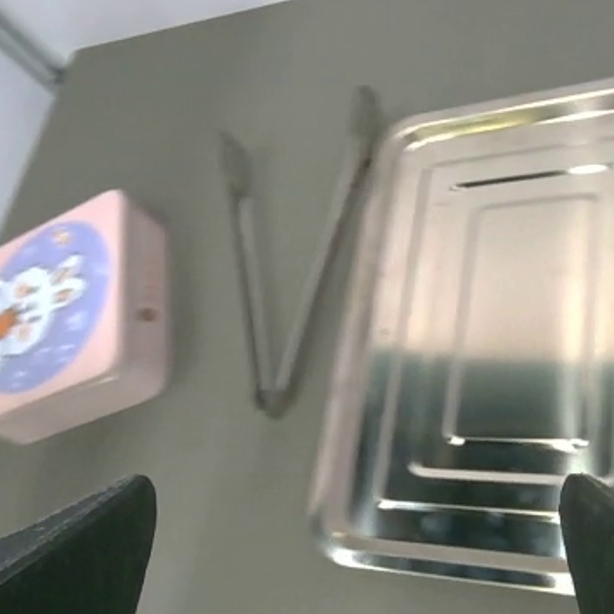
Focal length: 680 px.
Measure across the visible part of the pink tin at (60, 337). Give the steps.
Actual size ≈ 19.0 cm
Endpoints: (57, 217), (64, 429)
Apparent size = √((64 − 57)² + (429 − 217)²) = 212 px
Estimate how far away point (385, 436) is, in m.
0.463
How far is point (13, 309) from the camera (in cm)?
59.3
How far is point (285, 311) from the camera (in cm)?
54.0
